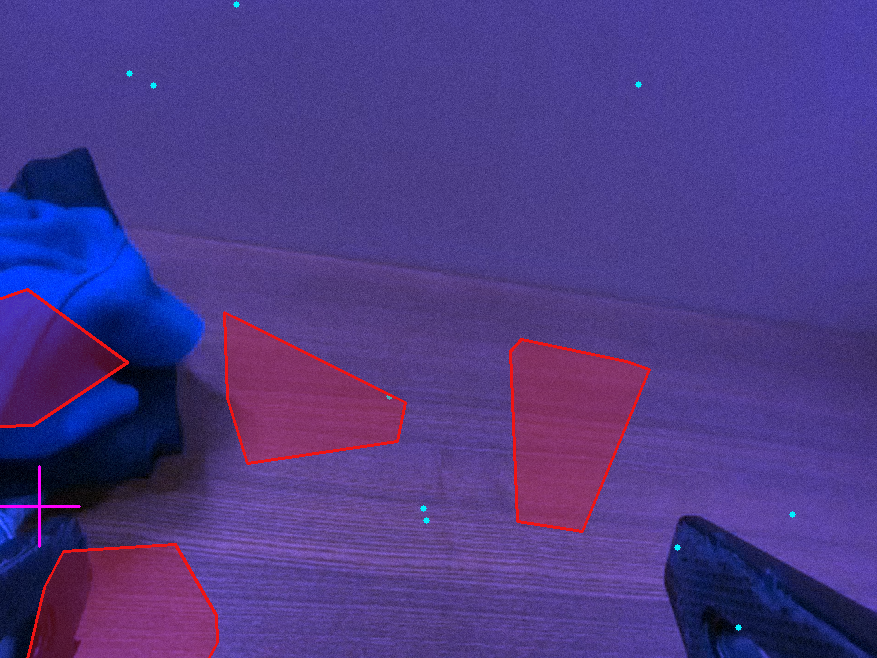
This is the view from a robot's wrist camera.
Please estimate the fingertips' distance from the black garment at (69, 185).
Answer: 14.4 in
